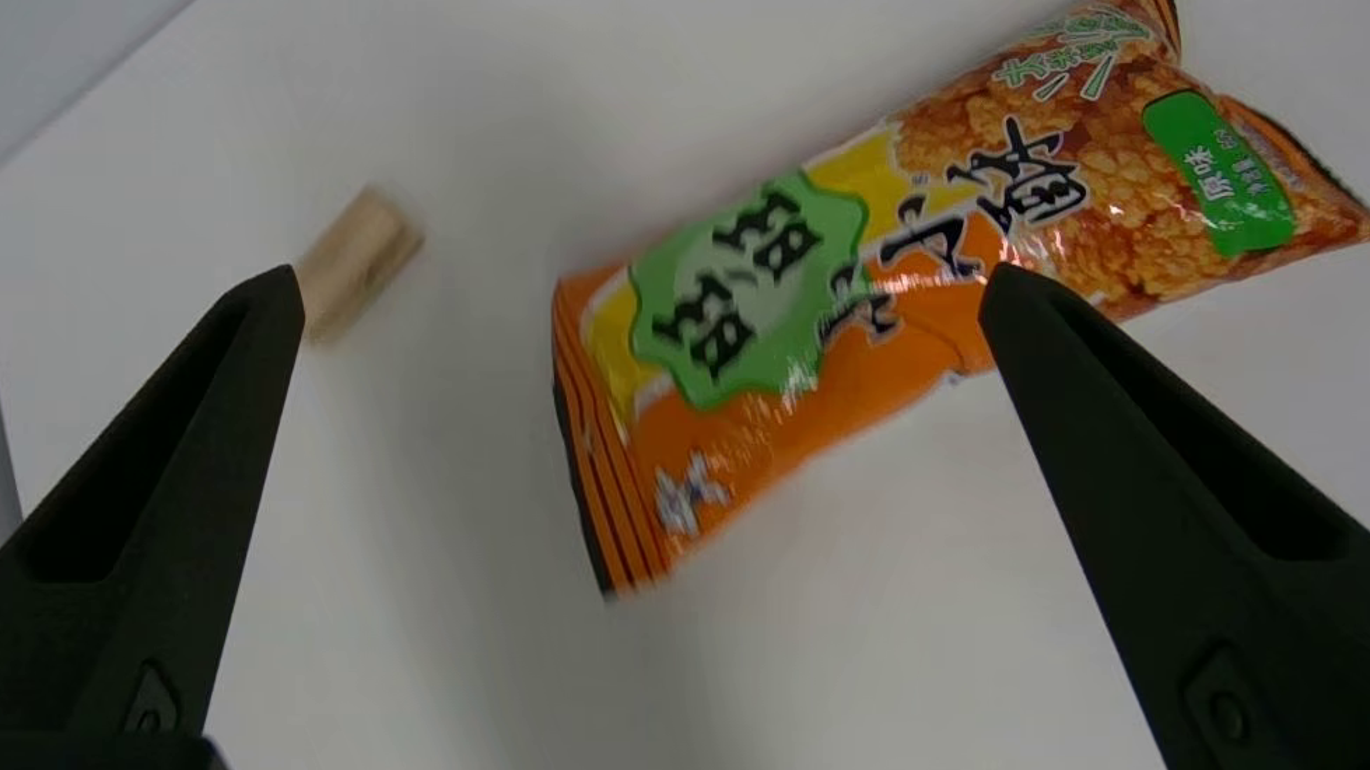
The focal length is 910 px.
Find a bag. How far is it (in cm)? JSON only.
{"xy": [938, 252], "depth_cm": 23.0}
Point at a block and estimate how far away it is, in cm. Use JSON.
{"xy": [358, 258], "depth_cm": 35.0}
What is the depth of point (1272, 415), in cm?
23.4
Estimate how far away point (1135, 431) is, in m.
0.088
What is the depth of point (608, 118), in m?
0.340
